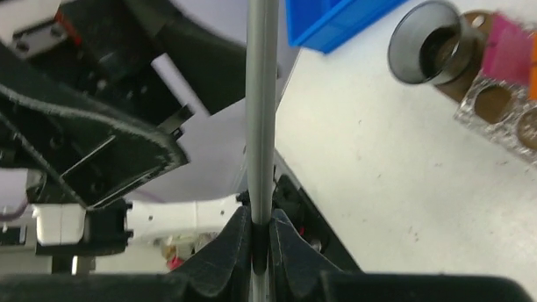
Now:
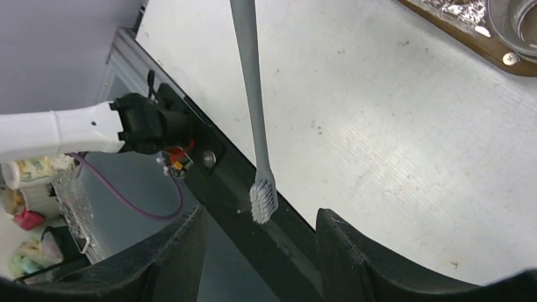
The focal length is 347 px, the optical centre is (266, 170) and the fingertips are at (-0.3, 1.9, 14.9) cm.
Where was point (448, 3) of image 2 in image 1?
[524, 146]
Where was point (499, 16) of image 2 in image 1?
out of view
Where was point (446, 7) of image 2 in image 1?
[522, 149]
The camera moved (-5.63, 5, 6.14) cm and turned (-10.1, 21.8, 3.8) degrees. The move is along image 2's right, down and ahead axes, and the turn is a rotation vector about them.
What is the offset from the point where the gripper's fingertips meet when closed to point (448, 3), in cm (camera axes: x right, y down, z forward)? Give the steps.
Same point in image 1: (524, 146)
Lens distortion: small
Without the rotation = (524, 146) rotated by (10.1, -21.8, -3.8) degrees = (358, 81)
Disparity in x = 358 - 448 = -90 px
Pixels from centre = 358 - 266 = 92 px
Depth = (focal length * move right - pixels from centre * move ahead) / disparity = (347 * (-5.63) - 92 * 6.14) / (-90) = (-1953.61 - 564.88) / (-90) = -2518.49 / (-90) = 28.0 cm
Right of the camera: about 14.9 cm
Down from the camera: about -13.7 cm
Offset = (right, down, depth) - fingertips = (14.9, -13.7, 28.0) - (-0.3, 1.9, 14.9) = (15.2, -15.6, 13.1) cm
Between the fingers? no
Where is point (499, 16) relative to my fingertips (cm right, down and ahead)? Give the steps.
Same point in image 1: out of view, so can't triangulate
Depth: about 24.9 cm
Right of the camera: about 17.0 cm
Down from the camera: about -11.3 cm
Offset = (right, down, depth) - fingertips = (17.0, -11.3, 24.9) - (-0.3, 1.9, 14.9) = (17.3, -13.2, 10.0) cm
Between the fingers? no
